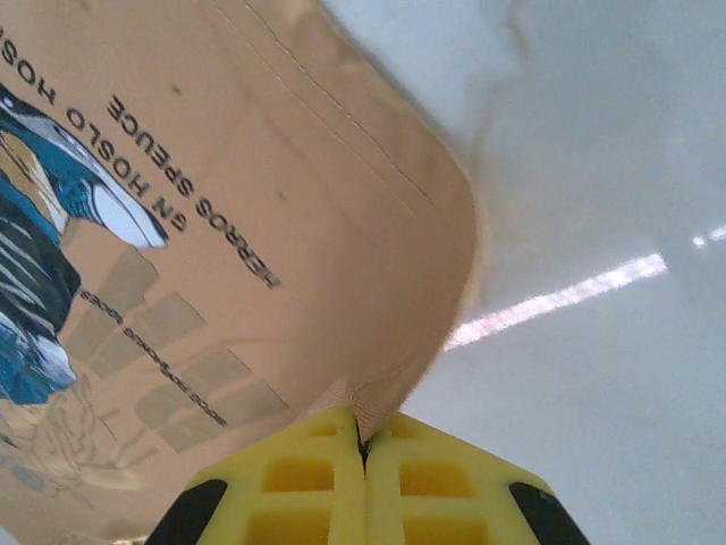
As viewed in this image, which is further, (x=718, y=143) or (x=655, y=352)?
(x=655, y=352)

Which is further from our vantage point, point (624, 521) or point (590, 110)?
point (624, 521)

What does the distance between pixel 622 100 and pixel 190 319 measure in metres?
0.16

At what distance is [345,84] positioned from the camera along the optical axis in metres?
0.11

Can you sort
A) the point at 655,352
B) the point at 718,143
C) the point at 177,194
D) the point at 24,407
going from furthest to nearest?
1. the point at 24,407
2. the point at 177,194
3. the point at 655,352
4. the point at 718,143

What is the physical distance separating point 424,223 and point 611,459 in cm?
9.9

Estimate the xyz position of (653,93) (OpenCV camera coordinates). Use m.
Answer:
(0.060, -0.036, 0.090)

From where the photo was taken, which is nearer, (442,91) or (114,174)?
(442,91)

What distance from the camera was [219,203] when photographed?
14.2 cm

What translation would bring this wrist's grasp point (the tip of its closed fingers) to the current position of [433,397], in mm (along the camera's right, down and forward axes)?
(24, 10, 62)

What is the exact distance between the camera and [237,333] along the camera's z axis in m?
0.17

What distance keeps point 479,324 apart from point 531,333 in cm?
1.5

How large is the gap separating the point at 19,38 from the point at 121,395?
0.539 feet

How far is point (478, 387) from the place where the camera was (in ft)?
0.48

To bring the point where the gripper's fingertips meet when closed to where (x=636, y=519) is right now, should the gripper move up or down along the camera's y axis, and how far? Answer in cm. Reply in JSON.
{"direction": "down", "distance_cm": 5.1}

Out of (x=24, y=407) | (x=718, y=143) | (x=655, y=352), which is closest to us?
(x=718, y=143)

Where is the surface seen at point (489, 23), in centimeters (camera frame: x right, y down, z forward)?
(2.7, -5.3, 9.4)

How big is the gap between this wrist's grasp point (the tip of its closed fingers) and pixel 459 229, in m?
0.06

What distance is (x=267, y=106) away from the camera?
0.12 metres

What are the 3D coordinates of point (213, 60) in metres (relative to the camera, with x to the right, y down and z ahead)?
(-0.039, -0.057, 0.118)

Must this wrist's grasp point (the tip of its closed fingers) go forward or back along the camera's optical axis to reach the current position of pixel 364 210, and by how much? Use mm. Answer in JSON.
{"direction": "forward", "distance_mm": 33}

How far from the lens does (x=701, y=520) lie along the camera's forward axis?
142 mm

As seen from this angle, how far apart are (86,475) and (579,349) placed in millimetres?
318

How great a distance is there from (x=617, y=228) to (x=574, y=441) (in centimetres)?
7.6

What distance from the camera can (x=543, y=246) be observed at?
4.50 inches

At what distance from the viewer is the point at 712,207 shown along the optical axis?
96mm

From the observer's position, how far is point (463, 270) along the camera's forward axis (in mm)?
126
